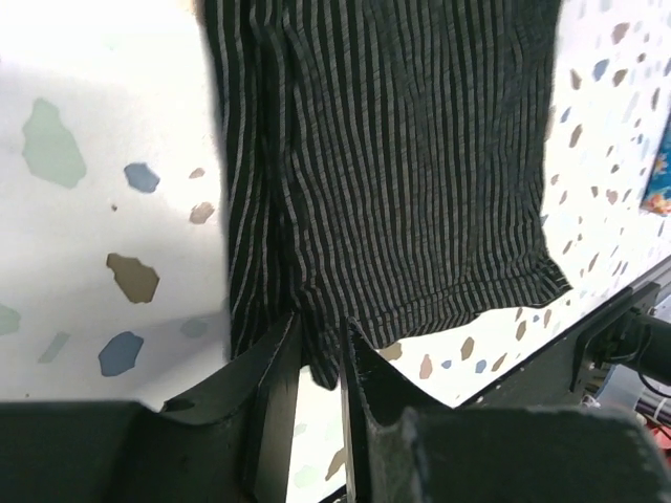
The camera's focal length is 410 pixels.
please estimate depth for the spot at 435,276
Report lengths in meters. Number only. 0.200
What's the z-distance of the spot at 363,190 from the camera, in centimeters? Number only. 15.7
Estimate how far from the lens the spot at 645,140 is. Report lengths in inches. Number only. 13.6
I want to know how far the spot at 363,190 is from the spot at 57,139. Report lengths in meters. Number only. 0.097
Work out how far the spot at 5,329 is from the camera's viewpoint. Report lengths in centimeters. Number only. 10.8
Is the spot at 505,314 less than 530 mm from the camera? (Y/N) Y.
